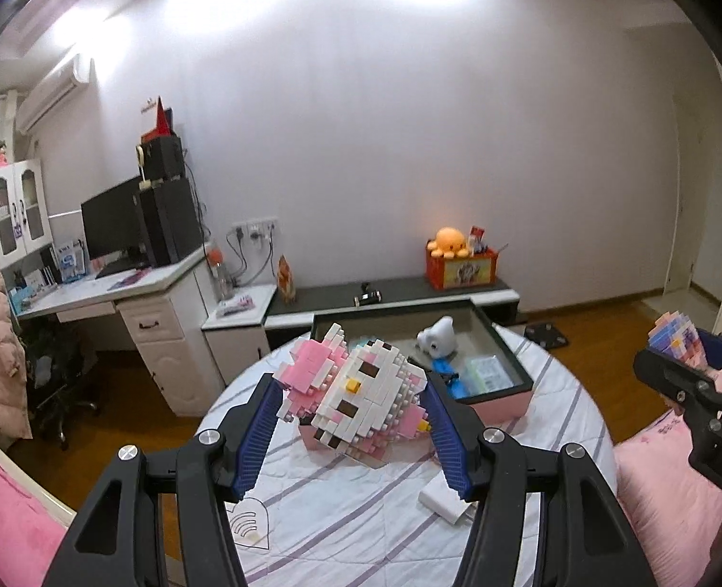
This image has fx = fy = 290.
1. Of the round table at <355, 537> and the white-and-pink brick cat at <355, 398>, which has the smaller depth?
the white-and-pink brick cat
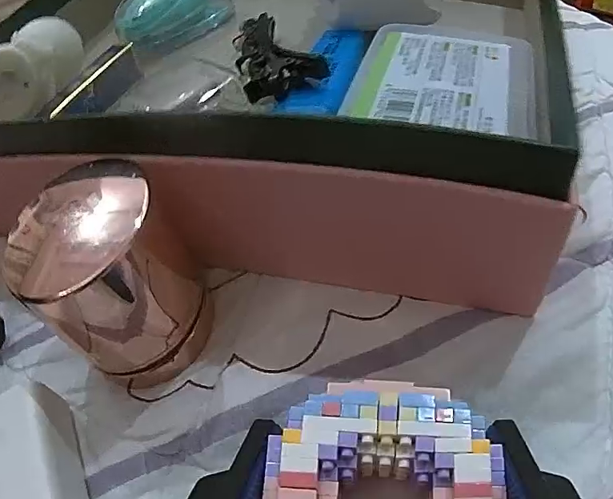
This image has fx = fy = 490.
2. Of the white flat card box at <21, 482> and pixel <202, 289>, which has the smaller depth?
the white flat card box at <21, 482>
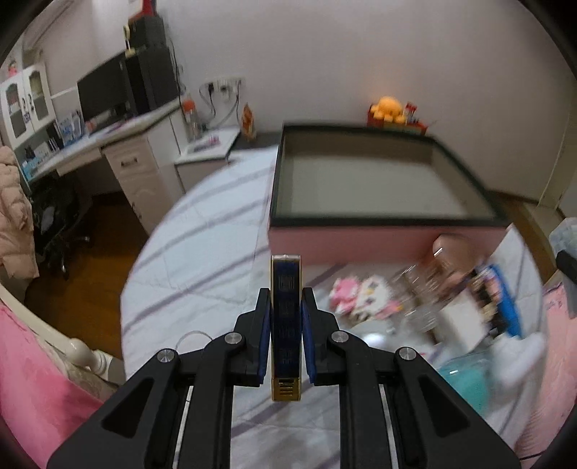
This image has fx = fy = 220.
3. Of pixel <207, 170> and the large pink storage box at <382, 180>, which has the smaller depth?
the large pink storage box at <382, 180>
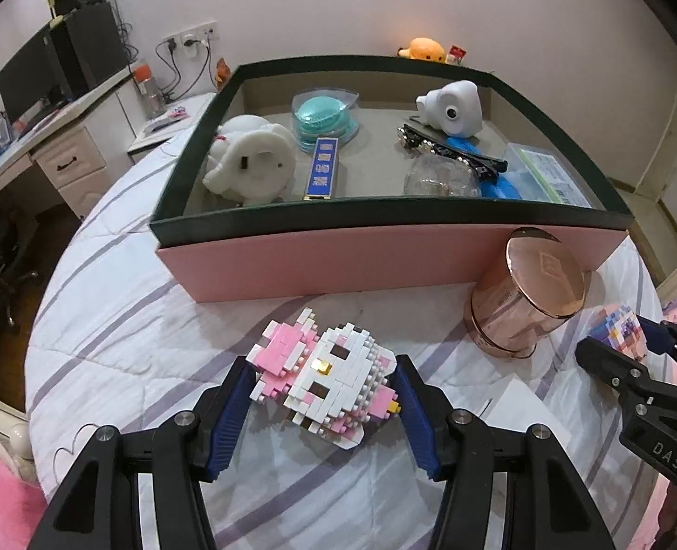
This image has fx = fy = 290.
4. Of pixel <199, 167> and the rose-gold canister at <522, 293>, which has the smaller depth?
the rose-gold canister at <522, 293>
